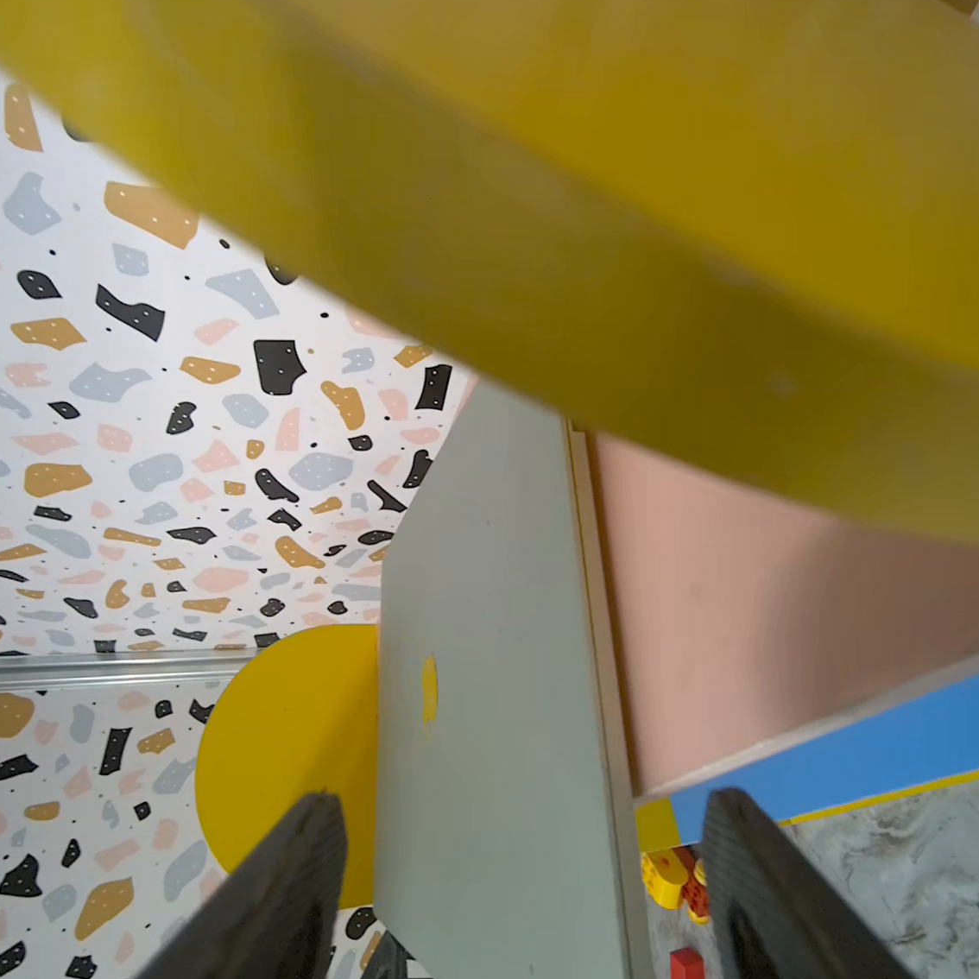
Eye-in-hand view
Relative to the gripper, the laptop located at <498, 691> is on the left.
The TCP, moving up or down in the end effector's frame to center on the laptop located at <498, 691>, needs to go 6.4 centimeters down.
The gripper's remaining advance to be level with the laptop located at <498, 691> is 9.1 centimeters.
